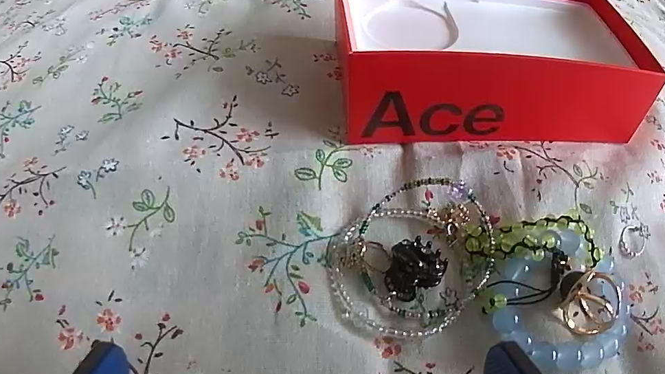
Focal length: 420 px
1. Is the pixel column number of the red box at 574,75 lower than that of the image's centre column?
no
2. Suppose a robot drags the red box at 574,75 a little to the right. Relative to the image, is that toward the centre or away from the centre?
away from the centre
